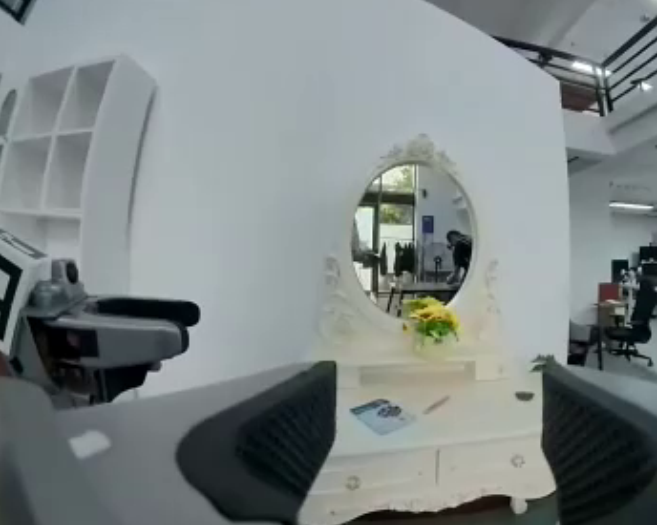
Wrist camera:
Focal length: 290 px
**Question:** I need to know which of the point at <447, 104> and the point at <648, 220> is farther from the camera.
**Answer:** The point at <648, 220>.

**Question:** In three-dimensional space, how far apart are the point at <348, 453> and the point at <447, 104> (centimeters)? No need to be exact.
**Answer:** 118 centimeters.

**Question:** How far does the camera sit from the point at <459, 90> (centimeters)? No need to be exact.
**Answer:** 94 centimeters.

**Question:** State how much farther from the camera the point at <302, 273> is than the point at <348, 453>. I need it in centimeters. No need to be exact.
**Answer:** 52 centimeters.

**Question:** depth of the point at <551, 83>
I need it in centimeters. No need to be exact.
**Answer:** 89 centimeters.

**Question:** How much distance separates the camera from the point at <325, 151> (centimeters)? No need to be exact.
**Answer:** 103 centimeters.

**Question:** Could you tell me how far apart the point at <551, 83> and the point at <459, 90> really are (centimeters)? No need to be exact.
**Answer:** 50 centimeters.

